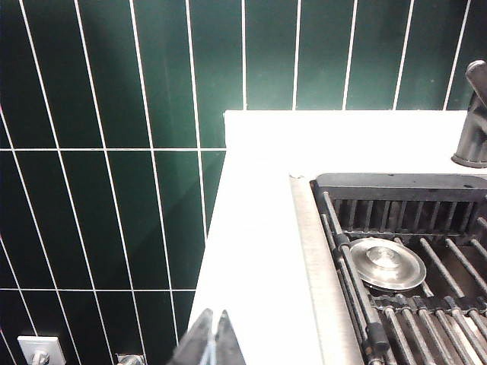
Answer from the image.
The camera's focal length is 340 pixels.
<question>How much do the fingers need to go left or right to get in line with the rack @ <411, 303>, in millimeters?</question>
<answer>Right 165 mm.</answer>
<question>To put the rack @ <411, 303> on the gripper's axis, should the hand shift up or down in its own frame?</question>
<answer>Down.</answer>
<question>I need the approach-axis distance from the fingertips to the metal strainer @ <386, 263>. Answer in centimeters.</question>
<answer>Approximately 22.2 cm.</answer>
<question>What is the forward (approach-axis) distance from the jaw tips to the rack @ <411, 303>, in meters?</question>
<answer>Approximately 0.177 m.</answer>
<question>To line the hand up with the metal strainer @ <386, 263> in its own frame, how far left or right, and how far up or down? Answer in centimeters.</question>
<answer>Right 15.5 cm, down 17.7 cm.</answer>
